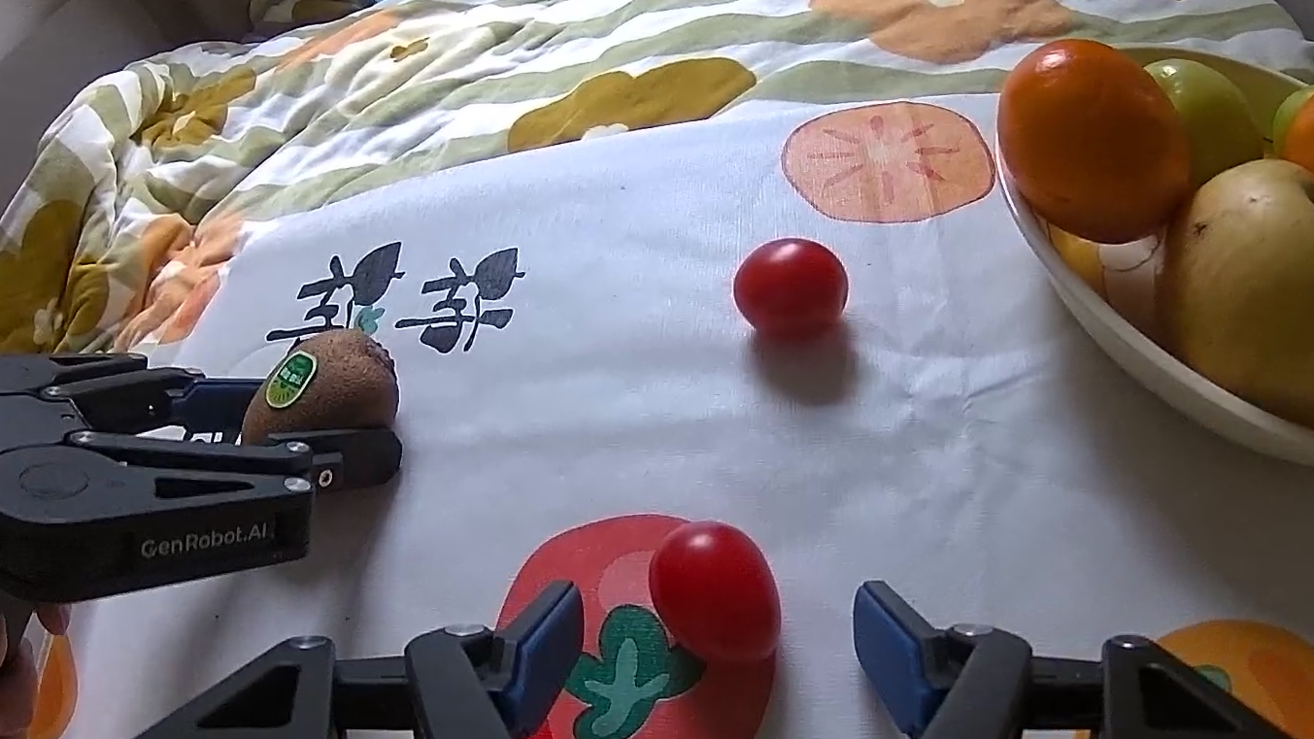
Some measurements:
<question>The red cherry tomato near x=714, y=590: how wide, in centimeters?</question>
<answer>Roughly 2.9 centimeters.</answer>
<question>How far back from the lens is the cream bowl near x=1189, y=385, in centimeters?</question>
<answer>It's 14.6 centimeters away.</answer>
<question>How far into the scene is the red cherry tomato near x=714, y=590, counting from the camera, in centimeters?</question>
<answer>The camera is 15.9 centimeters from the red cherry tomato near x=714, y=590.</answer>
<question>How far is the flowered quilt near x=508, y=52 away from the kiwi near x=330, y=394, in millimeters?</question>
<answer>Estimated: 794 millimeters.</answer>
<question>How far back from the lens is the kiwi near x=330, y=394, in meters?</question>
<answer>It's roughly 0.207 meters from the lens.</answer>
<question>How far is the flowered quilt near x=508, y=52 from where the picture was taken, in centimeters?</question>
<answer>Roughly 82.8 centimeters from the viewpoint.</answer>
